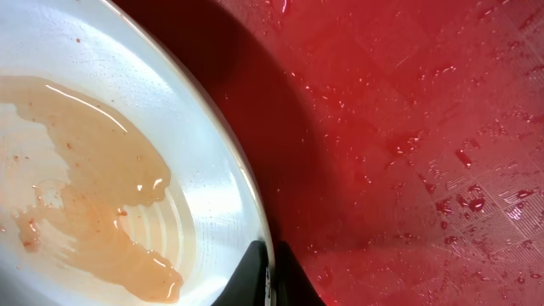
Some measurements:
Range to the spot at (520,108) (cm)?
It's 6.6 cm away.
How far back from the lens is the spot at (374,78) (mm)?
Around 71 mm.
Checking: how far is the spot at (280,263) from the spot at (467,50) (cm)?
It comes to 7.0 cm.
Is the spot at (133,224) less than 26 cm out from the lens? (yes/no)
yes
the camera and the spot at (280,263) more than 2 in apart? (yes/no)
yes
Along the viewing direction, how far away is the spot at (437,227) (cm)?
8.3 cm or so.
